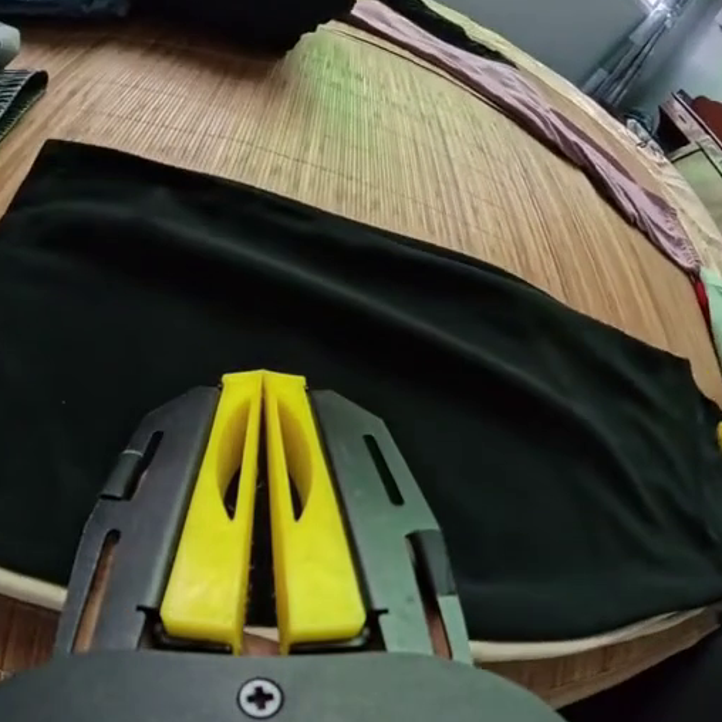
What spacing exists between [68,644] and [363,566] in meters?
0.056

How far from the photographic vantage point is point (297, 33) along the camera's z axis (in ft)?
1.331

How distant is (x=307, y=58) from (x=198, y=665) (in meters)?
0.618

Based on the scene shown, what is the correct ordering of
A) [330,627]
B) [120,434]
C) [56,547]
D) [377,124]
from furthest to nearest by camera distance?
[377,124]
[120,434]
[56,547]
[330,627]

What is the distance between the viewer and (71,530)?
13.8 centimetres

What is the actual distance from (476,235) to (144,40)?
457 mm

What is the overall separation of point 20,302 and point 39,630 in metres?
0.178

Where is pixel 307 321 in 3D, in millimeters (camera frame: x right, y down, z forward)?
(-32, -24, 246)

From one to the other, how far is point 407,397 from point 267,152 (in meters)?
0.245

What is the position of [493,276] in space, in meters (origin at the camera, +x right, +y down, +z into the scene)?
(0.120, -0.074, 0.352)

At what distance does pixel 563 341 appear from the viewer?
36.8 centimetres

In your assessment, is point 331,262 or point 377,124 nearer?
point 331,262

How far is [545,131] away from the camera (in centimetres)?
69.3

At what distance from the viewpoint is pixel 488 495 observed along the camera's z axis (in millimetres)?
255

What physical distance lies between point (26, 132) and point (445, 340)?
1.257 feet

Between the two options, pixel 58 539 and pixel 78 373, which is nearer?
pixel 58 539

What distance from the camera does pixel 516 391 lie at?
0.991 ft

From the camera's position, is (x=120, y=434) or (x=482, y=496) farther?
(x=482, y=496)

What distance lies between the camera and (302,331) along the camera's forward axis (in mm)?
242

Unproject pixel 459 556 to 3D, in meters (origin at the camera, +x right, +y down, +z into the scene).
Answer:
(0.064, 0.115, 0.225)

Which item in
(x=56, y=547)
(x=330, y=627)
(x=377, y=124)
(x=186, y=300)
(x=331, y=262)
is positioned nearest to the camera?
(x=330, y=627)

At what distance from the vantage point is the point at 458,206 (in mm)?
416

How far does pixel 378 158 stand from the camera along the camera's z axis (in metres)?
0.396
